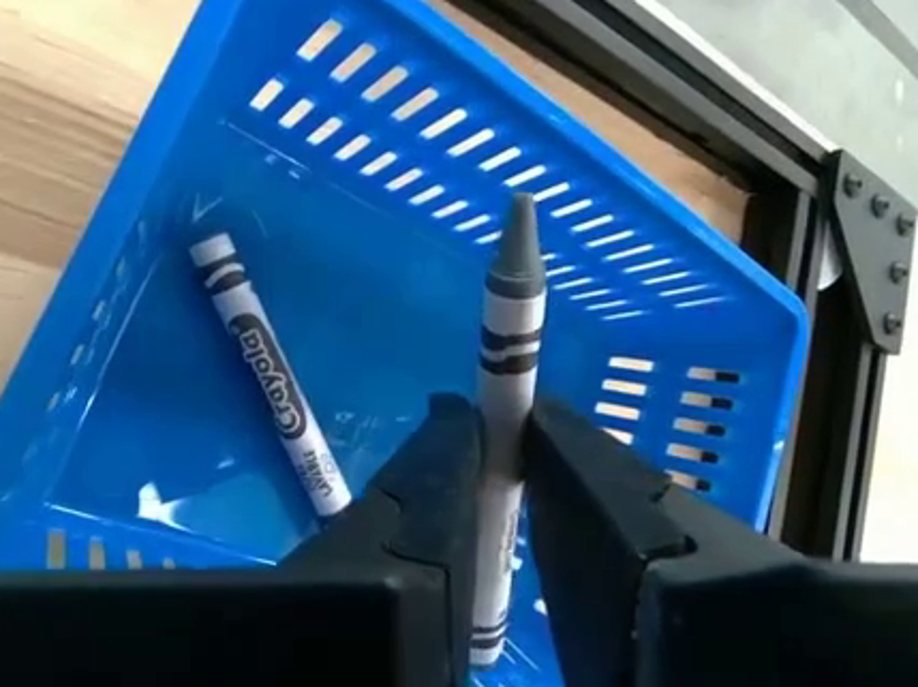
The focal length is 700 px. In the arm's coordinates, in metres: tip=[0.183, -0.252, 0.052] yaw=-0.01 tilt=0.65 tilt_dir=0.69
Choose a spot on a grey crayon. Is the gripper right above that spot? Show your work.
Grey crayon: pixel (508, 326)
Going straight down, the gripper lands at: (351, 389)
Offset right in the image: about -0.009 m (as if seen from straight overhead; perspective puts the point's pixel right of the landing spot)
Offset up in the image: about 0.015 m
Image right, in the arm's axes = (cos(yaw), sin(yaw)) = (cos(-0.01), sin(-0.01)) = (1.000, -0.010)
Image up, in the arm's axes = (-sin(yaw), cos(yaw)) = (0.010, 1.000)
Move = offset right * image right + offset up * image up = -0.009 * (1.000, -0.010) + 0.015 * (0.010, 1.000) = (-0.009, 0.015) m
Target = tip + move = (0.183, -0.252) + (-0.009, 0.015) = (0.174, -0.237) m
Distance to move = sqrt((-0.009)^2 + 0.015^2) = 0.017 m
Lined up (within 0.02 m)? 0.017 < 0.02, so yes
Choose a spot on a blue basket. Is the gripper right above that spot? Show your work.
Blue basket: pixel (645, 304)
Going straight down, the gripper lands at: (351, 389)
Offset right in the image: about 0.077 m
Offset up in the image: about 0.021 m
Image right, in the arm's axes = (cos(yaw), sin(yaw)) = (cos(-0.01), sin(-0.01)) = (1.000, -0.010)
Image up, in the arm's axes = (-sin(yaw), cos(yaw)) = (0.010, 1.000)
Move = offset right * image right + offset up * image up = 0.077 * (1.000, -0.010) + 0.021 * (0.010, 1.000) = (0.077, 0.020) m
Target = tip + move = (0.183, -0.252) + (0.077, 0.020) = (0.260, -0.232) m
Distance to move = sqrt(0.077^2 + 0.020^2) = 0.080 m
Lined up (within 0.02 m)? 0.080 >= 0.02, so no
